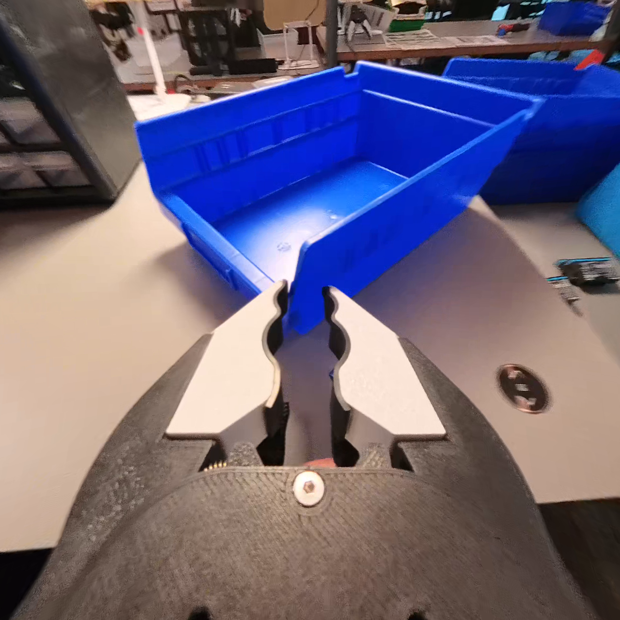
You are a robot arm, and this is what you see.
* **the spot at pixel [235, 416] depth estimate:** 2.6 inches.
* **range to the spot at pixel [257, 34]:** 62.8 inches.
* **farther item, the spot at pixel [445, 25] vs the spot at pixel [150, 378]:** The spot at pixel [445, 25].
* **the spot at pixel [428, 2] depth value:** 105.7 inches.
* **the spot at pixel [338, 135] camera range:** 13.4 inches.
